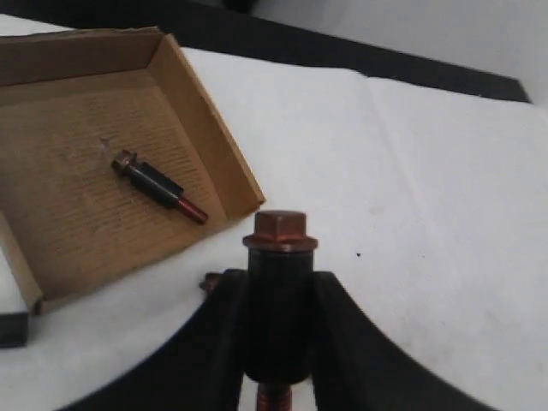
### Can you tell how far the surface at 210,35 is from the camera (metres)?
0.407

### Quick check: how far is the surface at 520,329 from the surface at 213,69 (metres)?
0.391

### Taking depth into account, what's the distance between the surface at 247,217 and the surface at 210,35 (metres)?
0.200

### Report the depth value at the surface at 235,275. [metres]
0.110

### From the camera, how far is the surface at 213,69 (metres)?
0.387

